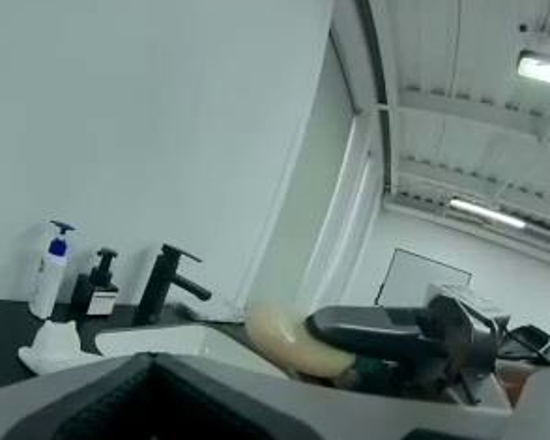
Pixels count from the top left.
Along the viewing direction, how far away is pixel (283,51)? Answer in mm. Pixel (283,51) has a depth from the camera of 973 millimeters.
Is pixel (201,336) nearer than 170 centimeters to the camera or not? yes
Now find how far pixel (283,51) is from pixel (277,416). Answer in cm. As the crow flies, pixel (277,416) to pixel (283,51) is 111.1 centimeters.
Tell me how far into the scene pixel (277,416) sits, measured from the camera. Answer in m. The distance from the camera to pixel (277,416) is 0.069 meters.
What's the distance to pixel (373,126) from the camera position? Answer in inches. Pixel (373,126) is at a depth of 116.7 inches.
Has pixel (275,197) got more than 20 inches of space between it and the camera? yes
